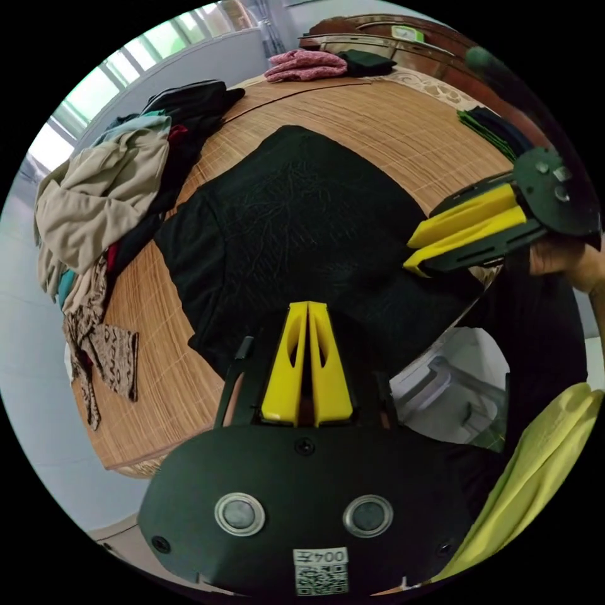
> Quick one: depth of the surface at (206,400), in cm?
21
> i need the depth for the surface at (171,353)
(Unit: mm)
231
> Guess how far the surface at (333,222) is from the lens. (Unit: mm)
189
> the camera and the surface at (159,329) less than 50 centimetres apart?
yes
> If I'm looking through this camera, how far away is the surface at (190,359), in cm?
22
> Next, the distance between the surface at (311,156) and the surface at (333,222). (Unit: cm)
15
